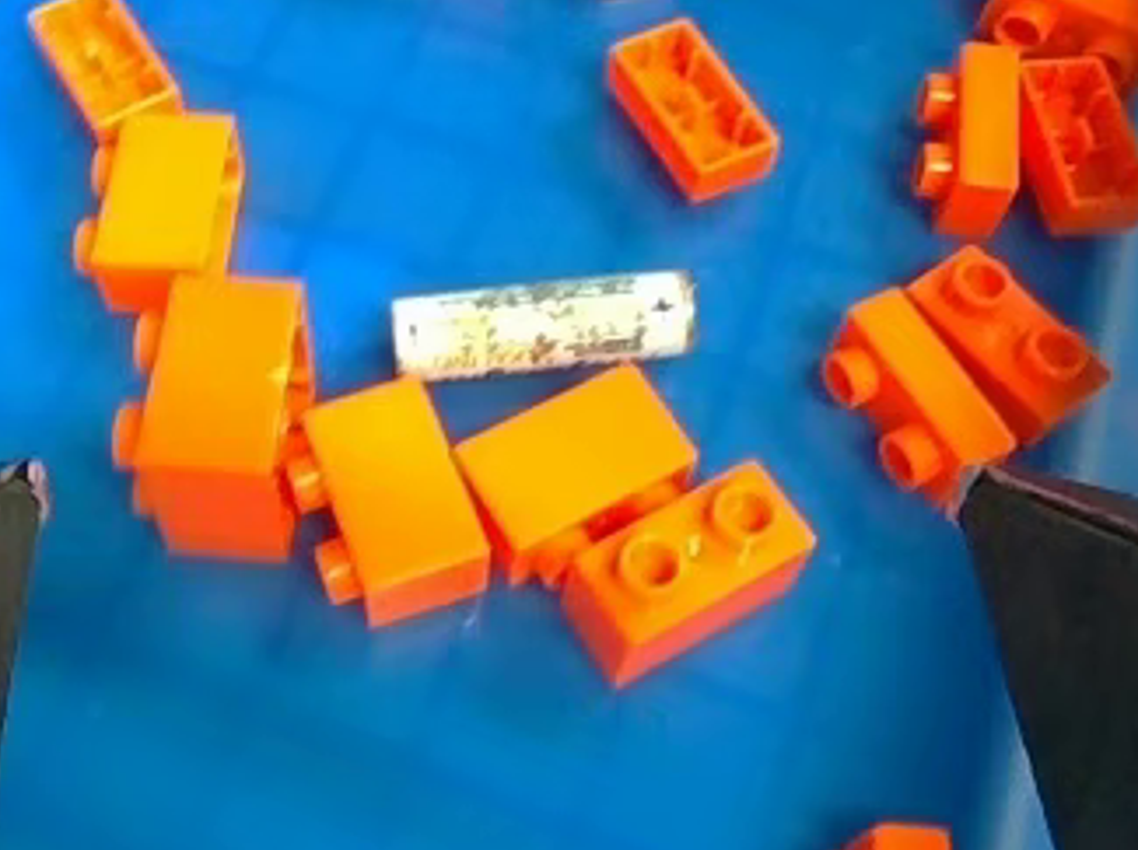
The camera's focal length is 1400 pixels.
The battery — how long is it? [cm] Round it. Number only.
4
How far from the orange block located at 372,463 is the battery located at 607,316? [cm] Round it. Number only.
4
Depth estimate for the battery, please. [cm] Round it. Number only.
20
